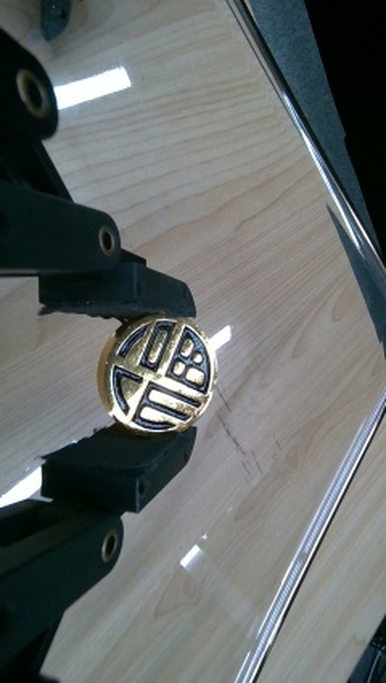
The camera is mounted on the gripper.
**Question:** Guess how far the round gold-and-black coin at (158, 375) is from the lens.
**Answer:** 9.1 centimetres.

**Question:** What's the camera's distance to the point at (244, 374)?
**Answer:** 22.2 centimetres.

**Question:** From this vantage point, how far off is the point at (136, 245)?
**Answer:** 18.4 centimetres.

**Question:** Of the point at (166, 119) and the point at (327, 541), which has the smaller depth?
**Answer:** The point at (166, 119).

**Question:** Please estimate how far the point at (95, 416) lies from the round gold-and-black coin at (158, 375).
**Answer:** 9.8 centimetres.

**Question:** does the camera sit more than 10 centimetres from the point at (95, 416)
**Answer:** Yes.

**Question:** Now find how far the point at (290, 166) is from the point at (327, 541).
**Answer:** 27.5 centimetres.

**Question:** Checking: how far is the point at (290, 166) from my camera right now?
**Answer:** 24.1 centimetres.

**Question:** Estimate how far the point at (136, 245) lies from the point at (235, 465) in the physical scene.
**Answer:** 14.4 centimetres.

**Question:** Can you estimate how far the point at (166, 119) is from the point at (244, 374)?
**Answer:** 15.5 centimetres.

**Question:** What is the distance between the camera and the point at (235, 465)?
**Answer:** 21.9 centimetres.

